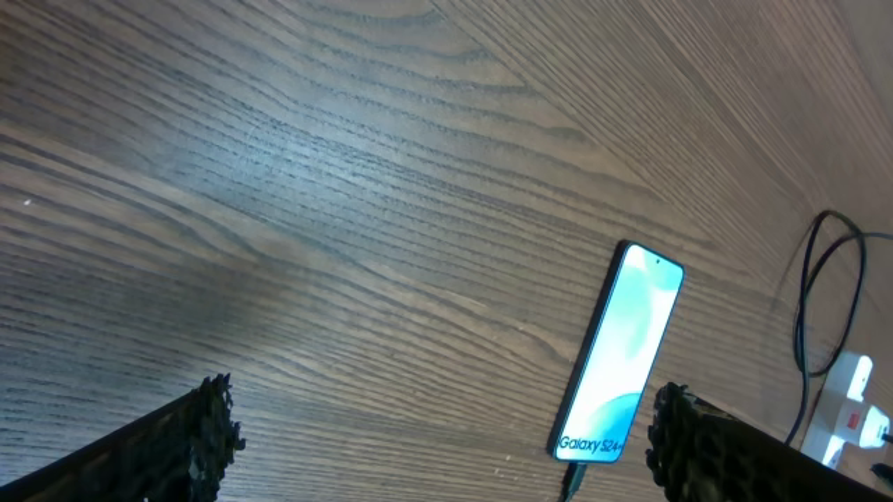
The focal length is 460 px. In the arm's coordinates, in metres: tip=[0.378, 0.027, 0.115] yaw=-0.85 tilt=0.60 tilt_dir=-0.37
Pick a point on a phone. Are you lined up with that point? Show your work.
Phone: at (643, 285)
Where the gripper would land if lowered straight down: (297, 281)
Offset right in the image ≈ 0.232 m
Offset up in the image ≈ -0.030 m
Image right, in the arm's axes = (cos(yaw), sin(yaw)) = (cos(-0.85), sin(-0.85)) = (0.660, -0.751)
Image up, in the arm's axes = (-sin(yaw), cos(yaw)) = (0.751, 0.660)
Move = offset right × image right + offset up × image up = 0.232 × (0.660, -0.751) + (-0.030) × (0.751, 0.660) = (0.131, -0.194) m
Target = tip + move = (0.378, 0.027) + (0.131, -0.194) = (0.509, -0.167) m
Length of the move = √(0.131² + (-0.194)²) = 0.234 m
Lined up (within 0.02 m)? 0.234 ≥ 0.02, so no
